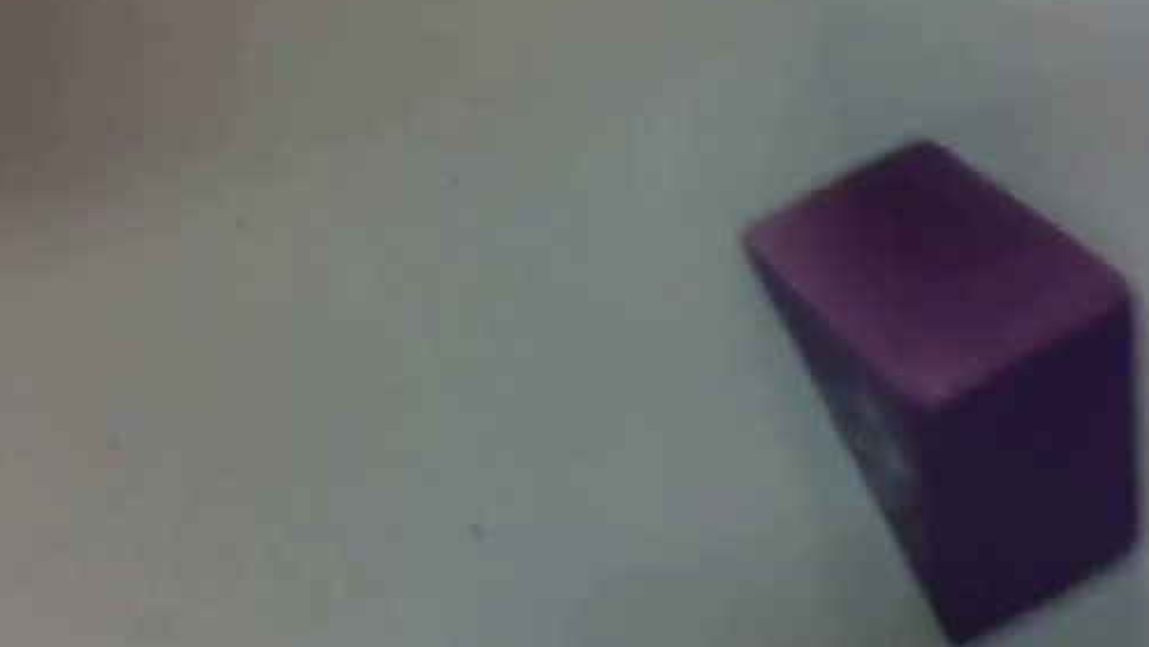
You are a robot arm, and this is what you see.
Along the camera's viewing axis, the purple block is 6in out.
